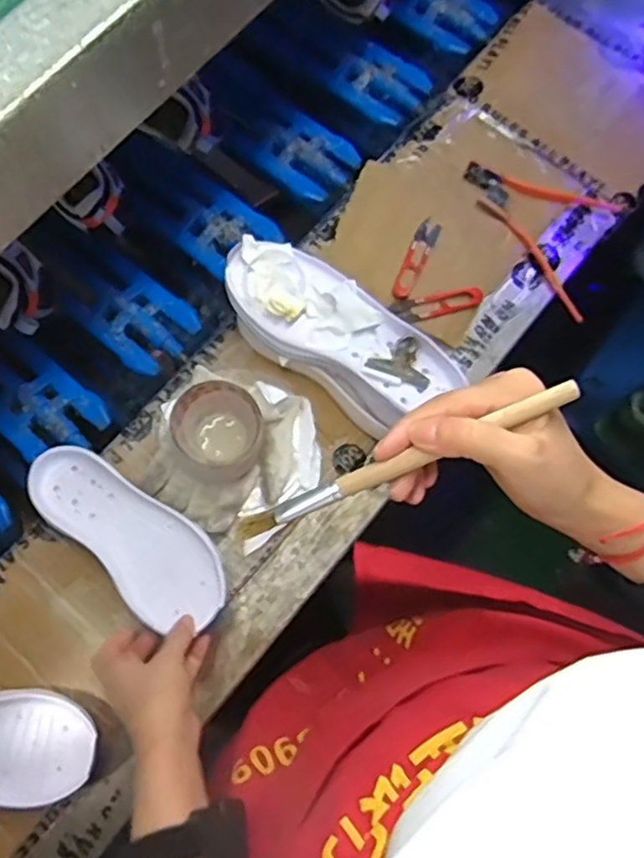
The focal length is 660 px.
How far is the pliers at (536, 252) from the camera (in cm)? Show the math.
Edge pixels: (471, 162), (615, 217)
Physical size across the line of sight: about 16.1 cm
Size in pixels = sqrt((615 - 471)^2 + (217 - 162)^2) = 154 px
Depth = focal length * physical size / size in pixels = 660 * 16.1 / 154 = 69.0 cm
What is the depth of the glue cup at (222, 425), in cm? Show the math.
Edge pixels: (216, 378), (216, 483)
Physical size across the line of sight: about 9.7 cm
Size in pixels = 483 - 378 = 105 px
Depth = focal length * physical size / size in pixels = 660 * 9.7 / 105 = 61.0 cm
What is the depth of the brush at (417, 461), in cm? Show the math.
Edge pixels: (238, 532), (579, 389)
Physical size across the line of sight: about 20.1 cm
Size in pixels = sqrt((579 - 238)^2 + (532 - 389)^2) = 370 px
Depth = focal length * physical size / size in pixels = 660 * 20.1 / 370 = 35.9 cm
